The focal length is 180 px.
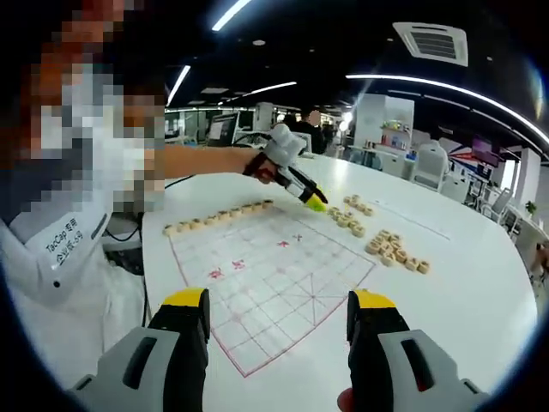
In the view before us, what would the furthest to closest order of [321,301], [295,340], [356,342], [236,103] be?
[236,103] → [321,301] → [295,340] → [356,342]

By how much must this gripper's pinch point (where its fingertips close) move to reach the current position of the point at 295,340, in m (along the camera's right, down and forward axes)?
(0.006, 0.082, 0.021)

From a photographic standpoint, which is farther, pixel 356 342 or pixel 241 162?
pixel 241 162

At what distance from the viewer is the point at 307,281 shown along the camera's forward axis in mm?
229

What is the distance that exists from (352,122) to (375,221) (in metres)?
5.360

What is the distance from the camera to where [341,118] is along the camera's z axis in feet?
15.425

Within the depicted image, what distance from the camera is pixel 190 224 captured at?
0.323 metres

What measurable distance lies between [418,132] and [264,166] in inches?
210.40

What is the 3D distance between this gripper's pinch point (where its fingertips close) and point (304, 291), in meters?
0.103

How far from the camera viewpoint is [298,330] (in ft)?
0.528

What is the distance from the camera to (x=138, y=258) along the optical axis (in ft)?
1.248

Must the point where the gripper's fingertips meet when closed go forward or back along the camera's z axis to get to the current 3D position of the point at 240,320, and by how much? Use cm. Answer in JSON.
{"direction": "forward", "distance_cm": 4.1}

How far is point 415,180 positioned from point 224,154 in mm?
2608

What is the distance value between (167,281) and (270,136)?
318mm

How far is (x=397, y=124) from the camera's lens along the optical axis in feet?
9.827

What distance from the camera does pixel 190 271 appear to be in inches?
8.94

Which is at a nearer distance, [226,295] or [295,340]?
[295,340]

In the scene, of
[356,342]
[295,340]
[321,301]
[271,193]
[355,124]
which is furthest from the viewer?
[355,124]

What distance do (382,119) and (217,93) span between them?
4981 mm

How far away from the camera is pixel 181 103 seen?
4.726 m

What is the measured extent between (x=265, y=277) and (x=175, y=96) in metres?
6.280

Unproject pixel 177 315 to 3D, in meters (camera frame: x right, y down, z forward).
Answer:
(-0.050, 0.053, 0.067)

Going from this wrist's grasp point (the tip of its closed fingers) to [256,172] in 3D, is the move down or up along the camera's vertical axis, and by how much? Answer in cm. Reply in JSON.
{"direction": "up", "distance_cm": 13.1}

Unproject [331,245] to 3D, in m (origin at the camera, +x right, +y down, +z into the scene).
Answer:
(0.094, 0.068, 0.308)

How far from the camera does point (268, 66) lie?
11.318 ft

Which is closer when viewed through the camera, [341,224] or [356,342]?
[356,342]

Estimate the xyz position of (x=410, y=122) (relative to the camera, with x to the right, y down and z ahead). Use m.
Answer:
(2.857, -1.834, 2.820)
